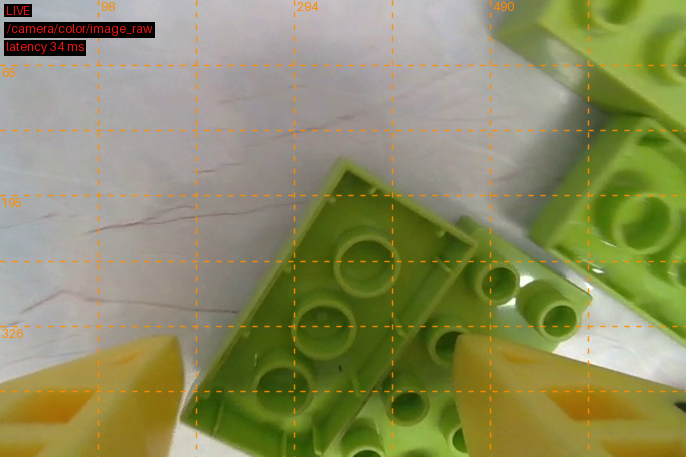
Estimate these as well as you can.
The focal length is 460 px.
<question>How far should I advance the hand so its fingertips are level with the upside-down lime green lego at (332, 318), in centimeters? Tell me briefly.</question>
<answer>Looks like 0.9 cm.</answer>
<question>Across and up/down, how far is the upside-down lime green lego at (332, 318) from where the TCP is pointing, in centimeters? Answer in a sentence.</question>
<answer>It needs 0.3 cm to the right and 0.3 cm up.</answer>
